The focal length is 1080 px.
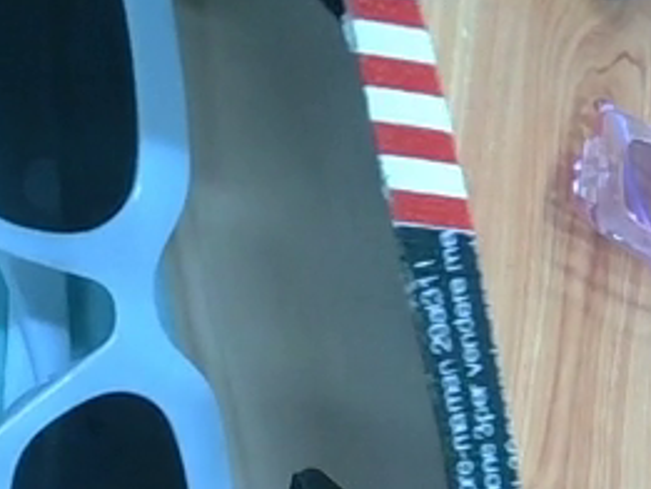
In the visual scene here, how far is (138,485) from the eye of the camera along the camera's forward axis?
0.530 feet

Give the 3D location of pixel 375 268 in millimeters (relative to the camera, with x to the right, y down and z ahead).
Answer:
(6, 3, 136)

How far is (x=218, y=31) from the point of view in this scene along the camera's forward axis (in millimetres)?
157

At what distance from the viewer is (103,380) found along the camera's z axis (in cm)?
15.9

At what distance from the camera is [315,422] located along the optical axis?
6.10 inches

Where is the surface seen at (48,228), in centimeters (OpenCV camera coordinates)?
(-4.1, -0.2, 15.5)

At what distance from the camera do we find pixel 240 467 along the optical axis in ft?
0.562

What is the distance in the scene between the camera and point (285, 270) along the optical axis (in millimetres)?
154

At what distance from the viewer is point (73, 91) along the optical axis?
0.519ft

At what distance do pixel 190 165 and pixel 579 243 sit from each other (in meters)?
0.240

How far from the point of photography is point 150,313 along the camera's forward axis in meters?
0.163

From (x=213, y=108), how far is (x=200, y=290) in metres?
0.028

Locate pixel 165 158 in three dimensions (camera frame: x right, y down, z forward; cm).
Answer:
(-2.5, -1.3, 16.4)

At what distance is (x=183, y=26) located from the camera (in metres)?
0.163

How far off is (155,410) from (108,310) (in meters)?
0.017
